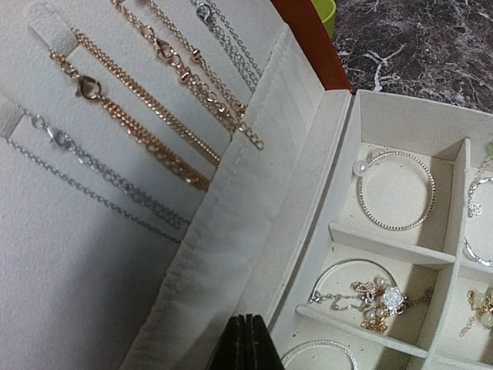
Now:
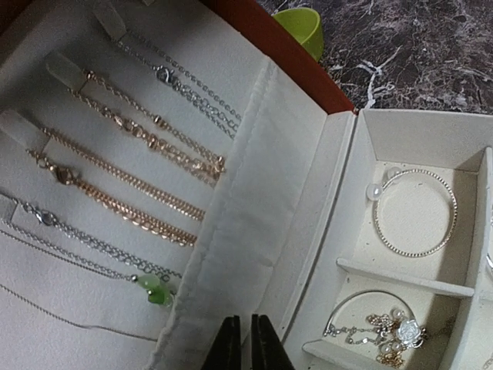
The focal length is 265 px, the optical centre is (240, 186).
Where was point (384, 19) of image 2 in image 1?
[389, 18]
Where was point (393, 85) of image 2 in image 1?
[398, 76]
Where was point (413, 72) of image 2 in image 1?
[417, 67]
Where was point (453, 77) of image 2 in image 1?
[453, 77]
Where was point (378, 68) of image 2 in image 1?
[384, 60]
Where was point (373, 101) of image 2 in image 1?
[380, 87]
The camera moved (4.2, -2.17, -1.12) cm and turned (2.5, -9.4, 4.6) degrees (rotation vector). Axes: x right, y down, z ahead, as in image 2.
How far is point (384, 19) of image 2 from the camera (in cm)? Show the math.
Same point in image 1: (389, 18)
Lens distortion: too large to triangulate
Depth by eye ≈ 24.5 cm
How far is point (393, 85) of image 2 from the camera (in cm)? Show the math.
Same point in image 1: (398, 76)
Lens distortion: too large to triangulate
Depth by eye ≈ 20.4 cm
